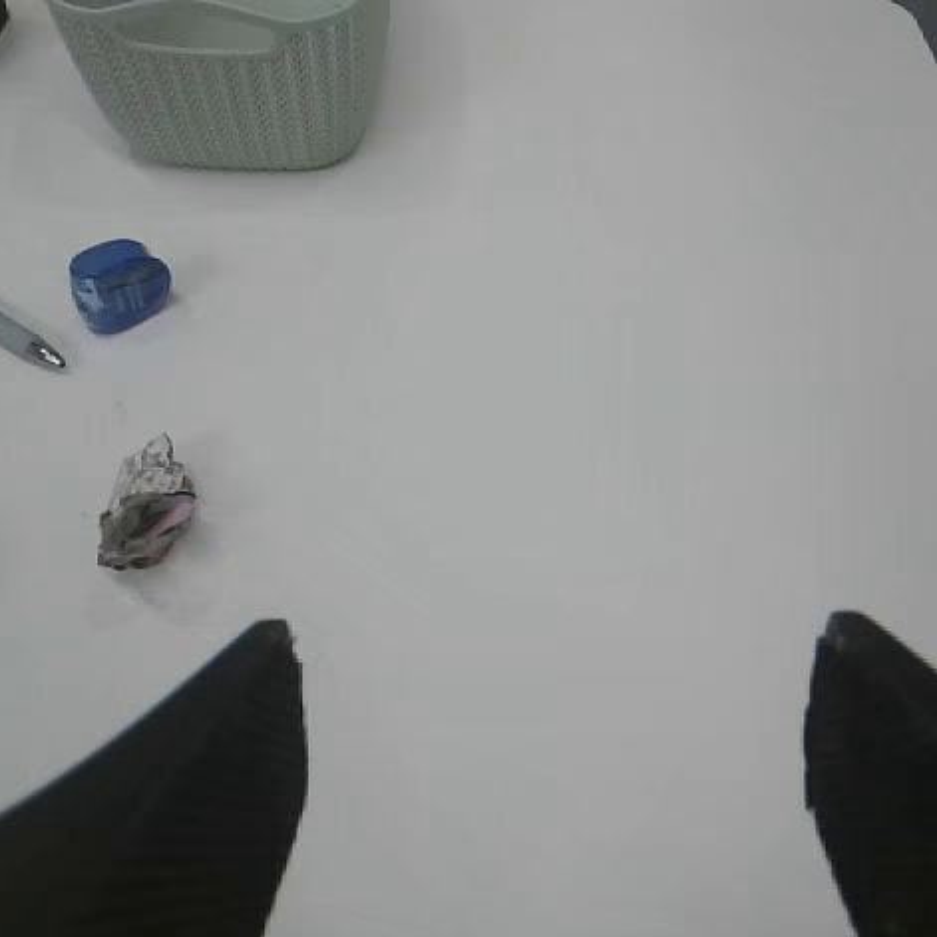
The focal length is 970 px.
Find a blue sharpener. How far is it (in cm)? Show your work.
Location: (122, 283)
Endpoints: (76, 304), (161, 261)
Size in pixels = sqrt((161 - 76)^2 + (304 - 261)^2) = 95 px
Actual size ≈ 4.0 cm
Distance from the camera = focal length * actual size / size in pixels = 970 * 4.0 / 95 = 40.8 cm
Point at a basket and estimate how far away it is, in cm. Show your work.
Location: (209, 84)
Endpoints: (88, 84), (376, 84)
Size in pixels = 376 - 88 = 288 px
Actual size ≈ 13.5 cm
Distance from the camera = focal length * actual size / size in pixels = 970 * 13.5 / 288 = 45.5 cm
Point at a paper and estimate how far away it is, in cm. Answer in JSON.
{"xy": [148, 516], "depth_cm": 35.5}
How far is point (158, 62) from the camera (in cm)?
45.0
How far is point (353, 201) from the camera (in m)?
0.51
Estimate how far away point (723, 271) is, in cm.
49.7
